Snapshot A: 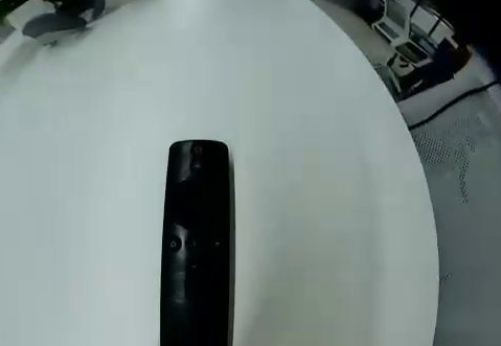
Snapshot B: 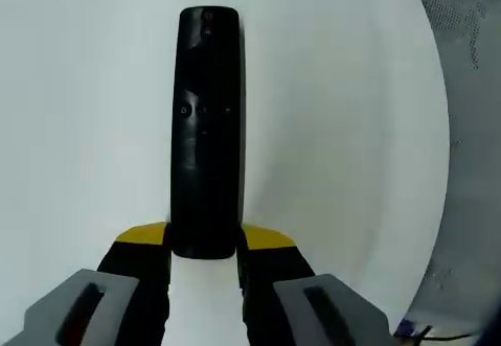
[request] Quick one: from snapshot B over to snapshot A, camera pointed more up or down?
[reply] up
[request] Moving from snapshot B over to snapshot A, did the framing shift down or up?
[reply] up
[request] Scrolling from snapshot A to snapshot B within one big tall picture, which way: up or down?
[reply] down
